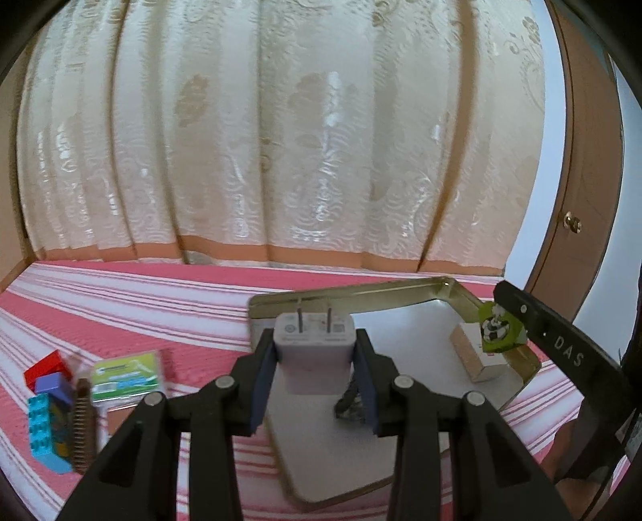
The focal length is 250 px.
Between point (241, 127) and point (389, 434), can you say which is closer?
point (389, 434)

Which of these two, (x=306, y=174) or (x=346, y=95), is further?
(x=306, y=174)

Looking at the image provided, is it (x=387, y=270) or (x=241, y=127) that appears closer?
(x=241, y=127)

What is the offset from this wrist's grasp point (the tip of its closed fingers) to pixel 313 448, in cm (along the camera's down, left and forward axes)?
(10.2, 0.0, 2.6)

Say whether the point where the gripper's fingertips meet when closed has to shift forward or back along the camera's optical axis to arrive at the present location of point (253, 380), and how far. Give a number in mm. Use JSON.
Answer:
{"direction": "back", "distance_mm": 52}

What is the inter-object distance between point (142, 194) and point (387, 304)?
0.393 metres

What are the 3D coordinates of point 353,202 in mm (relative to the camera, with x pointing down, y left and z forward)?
(-106, -58, 350)

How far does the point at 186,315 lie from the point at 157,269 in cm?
13.9

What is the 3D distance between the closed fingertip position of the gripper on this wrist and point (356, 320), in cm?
17.1

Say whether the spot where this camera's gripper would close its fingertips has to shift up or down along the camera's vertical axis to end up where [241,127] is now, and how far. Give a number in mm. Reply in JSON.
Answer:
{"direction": "up", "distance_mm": 226}

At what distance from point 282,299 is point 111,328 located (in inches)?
8.99

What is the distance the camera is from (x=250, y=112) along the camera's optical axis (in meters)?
0.261

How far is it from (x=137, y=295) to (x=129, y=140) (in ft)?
0.749

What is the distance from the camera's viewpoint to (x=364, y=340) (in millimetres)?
104

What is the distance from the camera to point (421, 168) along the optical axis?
1.061 ft

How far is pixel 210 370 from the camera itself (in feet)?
0.701

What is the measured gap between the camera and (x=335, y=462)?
0.147m

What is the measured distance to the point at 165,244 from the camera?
0.350 metres

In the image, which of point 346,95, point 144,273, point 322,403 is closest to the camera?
point 322,403

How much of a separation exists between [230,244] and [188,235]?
84mm

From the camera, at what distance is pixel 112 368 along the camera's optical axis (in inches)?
6.17

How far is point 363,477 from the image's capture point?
13.5 cm

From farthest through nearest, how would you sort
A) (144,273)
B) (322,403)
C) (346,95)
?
(144,273) → (346,95) → (322,403)

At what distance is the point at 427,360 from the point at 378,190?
0.848 feet

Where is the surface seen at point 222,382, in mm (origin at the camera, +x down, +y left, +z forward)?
(37, 32, 75)

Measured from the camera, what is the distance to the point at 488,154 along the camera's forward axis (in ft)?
0.971

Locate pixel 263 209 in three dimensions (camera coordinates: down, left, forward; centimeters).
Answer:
(-9.5, 7.5, 35.0)
